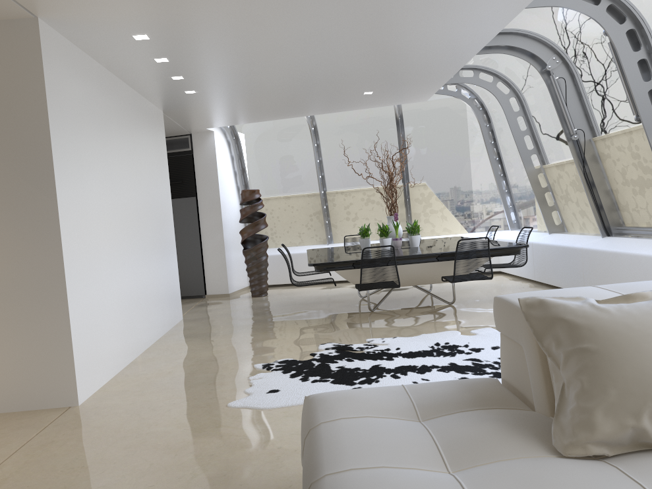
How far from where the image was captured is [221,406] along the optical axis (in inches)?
161

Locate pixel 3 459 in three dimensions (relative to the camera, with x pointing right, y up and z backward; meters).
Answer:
(-1.91, -1.27, -3.45)

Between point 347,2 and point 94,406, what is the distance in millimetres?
3620

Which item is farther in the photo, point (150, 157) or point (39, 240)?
point (150, 157)

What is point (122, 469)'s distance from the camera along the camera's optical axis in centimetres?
315

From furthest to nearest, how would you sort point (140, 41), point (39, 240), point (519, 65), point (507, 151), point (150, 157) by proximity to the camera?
point (507, 151) → point (519, 65) → point (150, 157) → point (140, 41) → point (39, 240)

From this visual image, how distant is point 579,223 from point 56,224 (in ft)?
22.0

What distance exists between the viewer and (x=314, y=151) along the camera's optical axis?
1051 centimetres

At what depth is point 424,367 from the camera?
4633 mm

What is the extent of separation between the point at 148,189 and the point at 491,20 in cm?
420

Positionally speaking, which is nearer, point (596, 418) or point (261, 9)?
point (596, 418)

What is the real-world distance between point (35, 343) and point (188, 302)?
5.55m

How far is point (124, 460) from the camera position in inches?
129

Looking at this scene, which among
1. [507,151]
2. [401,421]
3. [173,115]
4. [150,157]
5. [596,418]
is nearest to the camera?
[596,418]

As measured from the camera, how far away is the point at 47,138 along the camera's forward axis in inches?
169

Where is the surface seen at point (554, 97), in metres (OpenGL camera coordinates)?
(2.74, 1.76, -7.01)

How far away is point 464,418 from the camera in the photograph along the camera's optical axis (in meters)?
2.16

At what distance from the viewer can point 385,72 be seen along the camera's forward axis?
272 inches

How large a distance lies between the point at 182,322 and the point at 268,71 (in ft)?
11.7

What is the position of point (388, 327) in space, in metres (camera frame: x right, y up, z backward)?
(0.69, -0.91, -6.41)

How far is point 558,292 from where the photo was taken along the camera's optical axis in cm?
255

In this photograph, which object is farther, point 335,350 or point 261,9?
point 335,350

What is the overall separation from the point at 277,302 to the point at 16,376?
196 inches
